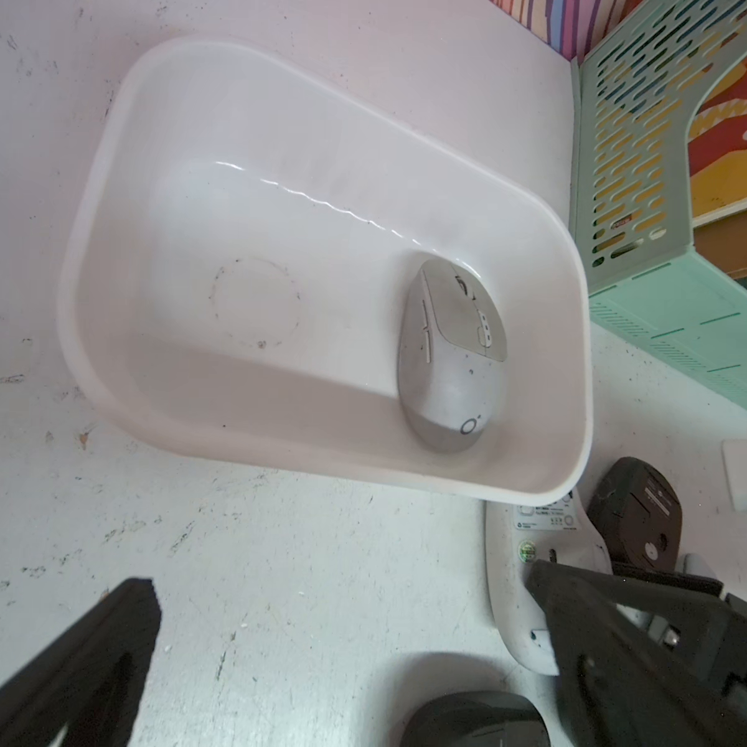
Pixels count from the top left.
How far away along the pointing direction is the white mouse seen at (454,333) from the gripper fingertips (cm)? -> 14.9 cm from the fingertips.
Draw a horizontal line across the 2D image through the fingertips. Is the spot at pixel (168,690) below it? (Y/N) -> Y.
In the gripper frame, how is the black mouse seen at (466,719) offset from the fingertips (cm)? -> Move 5.5 cm right, 14.0 cm down and 4.3 cm forward.
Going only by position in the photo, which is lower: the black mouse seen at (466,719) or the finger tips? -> In the photo, the black mouse seen at (466,719) appears lower than the finger tips.
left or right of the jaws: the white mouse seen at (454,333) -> Pretty sure it's right.
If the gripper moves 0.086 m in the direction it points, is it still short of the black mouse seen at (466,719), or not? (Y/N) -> N
